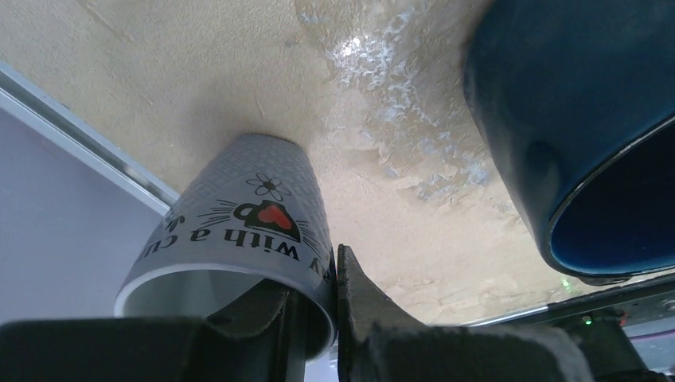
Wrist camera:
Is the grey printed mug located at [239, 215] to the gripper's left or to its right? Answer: left
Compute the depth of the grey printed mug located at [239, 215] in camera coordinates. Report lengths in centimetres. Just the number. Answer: 10.2
